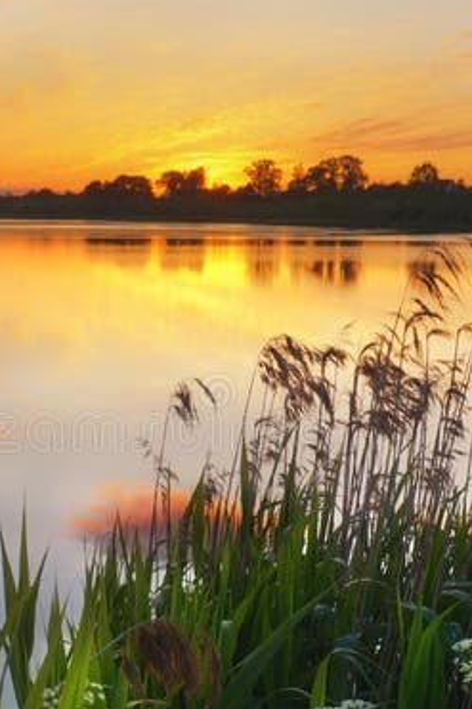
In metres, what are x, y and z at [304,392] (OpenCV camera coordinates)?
(0.35, 0.20, 7.17)

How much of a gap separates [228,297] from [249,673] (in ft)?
93.1

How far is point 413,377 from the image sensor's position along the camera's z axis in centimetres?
731

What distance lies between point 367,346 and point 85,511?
4838mm

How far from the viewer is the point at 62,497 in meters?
13.1

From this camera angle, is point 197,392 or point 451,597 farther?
point 197,392

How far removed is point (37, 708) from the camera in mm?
3456

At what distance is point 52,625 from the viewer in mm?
4427

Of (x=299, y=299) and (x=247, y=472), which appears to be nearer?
(x=247, y=472)

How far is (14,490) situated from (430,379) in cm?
705

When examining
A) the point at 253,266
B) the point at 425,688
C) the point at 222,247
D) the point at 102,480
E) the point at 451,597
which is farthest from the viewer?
the point at 222,247

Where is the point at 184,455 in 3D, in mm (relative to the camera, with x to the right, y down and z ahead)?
(-319, 625, 8537)

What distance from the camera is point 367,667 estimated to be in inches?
208

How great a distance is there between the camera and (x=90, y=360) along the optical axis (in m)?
24.2

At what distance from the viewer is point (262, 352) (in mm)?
7400

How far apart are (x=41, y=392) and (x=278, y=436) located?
1342 cm

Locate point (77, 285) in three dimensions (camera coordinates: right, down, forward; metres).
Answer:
(-4.36, -1.89, 37.98)

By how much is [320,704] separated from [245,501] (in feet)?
7.03

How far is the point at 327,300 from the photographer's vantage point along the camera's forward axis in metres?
31.1

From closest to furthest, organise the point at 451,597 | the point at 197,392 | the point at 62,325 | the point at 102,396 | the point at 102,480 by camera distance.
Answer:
the point at 451,597 < the point at 197,392 < the point at 102,480 < the point at 102,396 < the point at 62,325

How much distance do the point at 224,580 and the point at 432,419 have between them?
3340 millimetres

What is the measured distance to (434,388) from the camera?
7.45 metres

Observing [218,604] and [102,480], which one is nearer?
[218,604]
